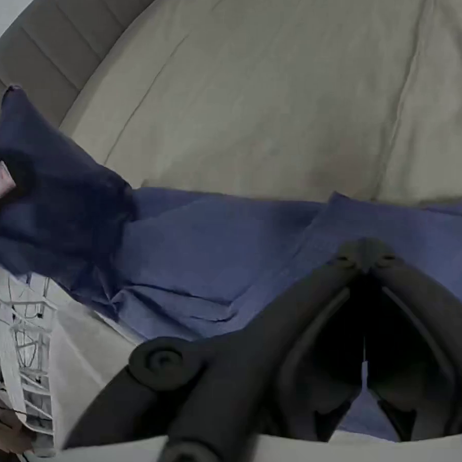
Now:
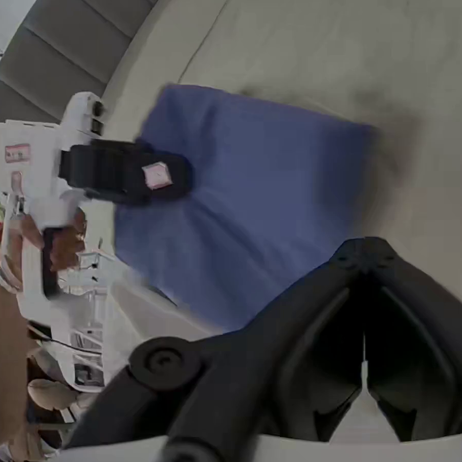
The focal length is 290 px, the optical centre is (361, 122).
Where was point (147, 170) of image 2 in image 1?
moved
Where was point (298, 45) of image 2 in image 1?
[210, 113]
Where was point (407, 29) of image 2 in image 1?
[288, 102]
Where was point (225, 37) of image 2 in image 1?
[157, 102]
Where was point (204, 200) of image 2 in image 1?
[130, 235]
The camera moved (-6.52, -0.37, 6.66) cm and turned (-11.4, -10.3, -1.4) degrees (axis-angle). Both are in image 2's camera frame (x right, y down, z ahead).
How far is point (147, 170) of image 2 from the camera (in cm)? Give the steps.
Match in image 1: it moved, so can't triangulate
Estimated depth ≈ 20.2 cm
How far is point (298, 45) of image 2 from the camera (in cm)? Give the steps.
Match in image 1: (210, 113)
Lens distortion: too large to triangulate
Estimated depth ≈ 30.5 cm
